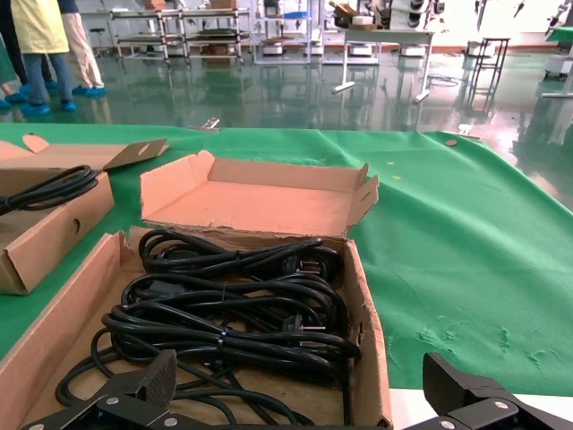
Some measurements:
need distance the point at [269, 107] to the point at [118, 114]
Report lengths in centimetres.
about 142.0 centimetres
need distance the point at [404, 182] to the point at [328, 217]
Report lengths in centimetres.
about 17.7 centimetres
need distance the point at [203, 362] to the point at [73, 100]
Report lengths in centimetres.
about 416.9 centimetres
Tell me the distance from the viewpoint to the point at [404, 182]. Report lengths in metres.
about 0.534 metres
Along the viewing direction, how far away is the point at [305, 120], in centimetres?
about 295.9 centimetres
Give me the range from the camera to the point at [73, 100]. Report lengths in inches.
about 141.4 inches
